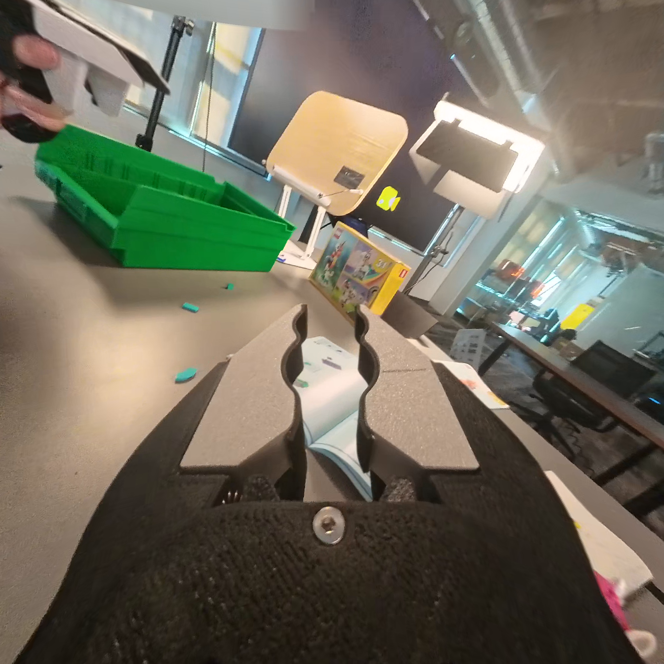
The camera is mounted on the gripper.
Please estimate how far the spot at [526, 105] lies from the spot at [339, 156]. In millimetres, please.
3968 mm
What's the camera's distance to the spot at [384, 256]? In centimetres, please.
49.0 cm
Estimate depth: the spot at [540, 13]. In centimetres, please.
257.2 cm
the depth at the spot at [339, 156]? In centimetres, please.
63.9 cm
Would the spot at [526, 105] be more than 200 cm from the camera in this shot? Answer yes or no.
Yes
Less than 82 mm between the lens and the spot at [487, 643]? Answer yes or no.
Yes
